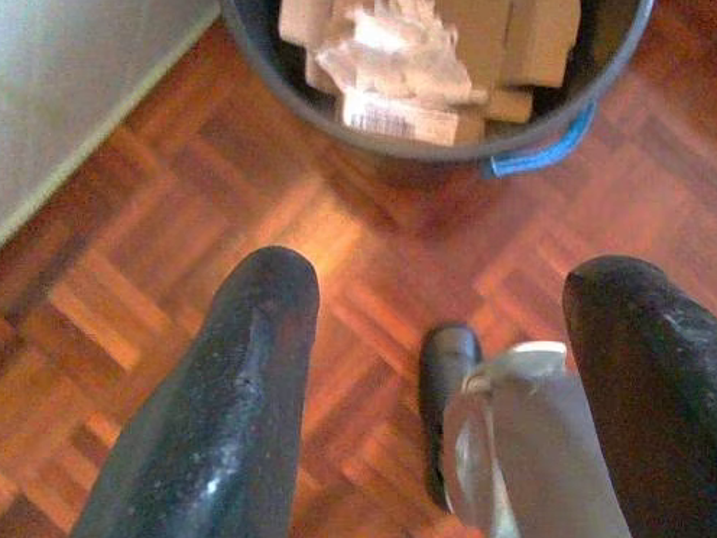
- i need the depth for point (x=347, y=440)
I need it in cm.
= 65.6
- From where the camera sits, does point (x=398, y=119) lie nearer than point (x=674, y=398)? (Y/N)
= N.
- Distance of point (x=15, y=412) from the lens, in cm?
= 68.6
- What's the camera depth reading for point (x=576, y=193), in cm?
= 63.6
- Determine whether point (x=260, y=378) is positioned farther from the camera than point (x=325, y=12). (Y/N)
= N.
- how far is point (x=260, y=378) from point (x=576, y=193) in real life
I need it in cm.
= 63.3
